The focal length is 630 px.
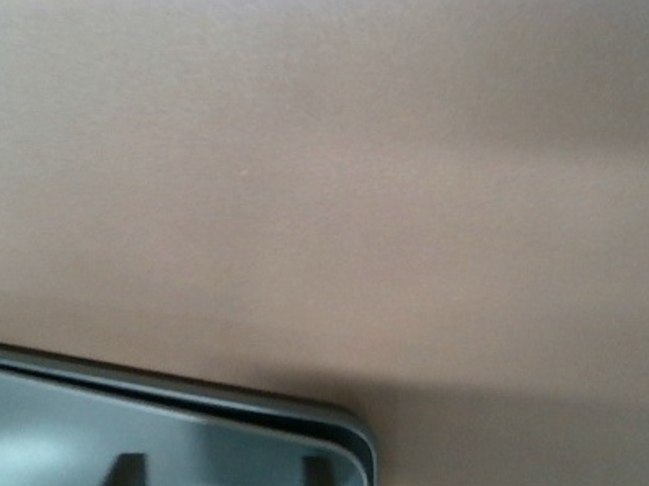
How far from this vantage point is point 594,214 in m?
0.135

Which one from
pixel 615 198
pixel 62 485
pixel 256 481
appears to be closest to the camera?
pixel 615 198

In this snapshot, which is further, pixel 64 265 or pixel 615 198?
pixel 64 265

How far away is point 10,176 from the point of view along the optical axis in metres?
0.176

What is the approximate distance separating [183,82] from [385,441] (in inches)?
4.24

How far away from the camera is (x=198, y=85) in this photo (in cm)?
14.8

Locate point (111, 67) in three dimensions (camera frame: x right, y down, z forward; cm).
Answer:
(-5.3, -4.3, 15.3)

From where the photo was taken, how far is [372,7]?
131mm

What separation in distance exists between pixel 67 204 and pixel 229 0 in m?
0.075

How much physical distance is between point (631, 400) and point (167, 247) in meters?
0.119

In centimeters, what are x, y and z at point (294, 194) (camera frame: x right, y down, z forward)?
(-0.8, -1.1, 15.2)

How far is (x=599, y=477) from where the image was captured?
158 millimetres

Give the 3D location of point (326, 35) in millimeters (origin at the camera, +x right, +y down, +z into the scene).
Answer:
(0, -44, 136)

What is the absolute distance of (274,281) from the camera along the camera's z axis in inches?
6.42

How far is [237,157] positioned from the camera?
0.152 m

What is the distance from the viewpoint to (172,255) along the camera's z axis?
169mm

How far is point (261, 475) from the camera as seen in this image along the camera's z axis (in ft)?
0.570

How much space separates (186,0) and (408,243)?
0.075 metres

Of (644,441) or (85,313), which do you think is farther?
(85,313)

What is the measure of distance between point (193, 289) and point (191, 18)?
0.070 metres

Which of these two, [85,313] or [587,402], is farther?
[85,313]

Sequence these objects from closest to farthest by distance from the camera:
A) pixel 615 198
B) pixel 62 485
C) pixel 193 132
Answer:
pixel 615 198 → pixel 193 132 → pixel 62 485

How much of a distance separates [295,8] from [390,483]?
0.127m
